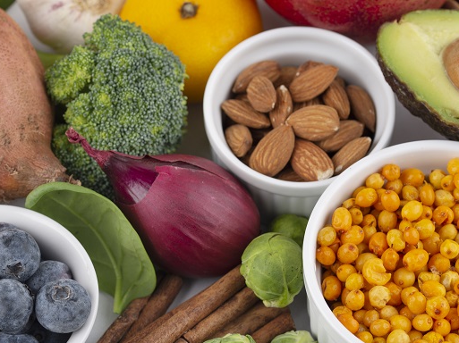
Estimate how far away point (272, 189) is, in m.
0.902
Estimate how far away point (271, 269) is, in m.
0.882
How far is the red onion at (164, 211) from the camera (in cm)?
92.1
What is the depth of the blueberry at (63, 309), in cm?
88.9
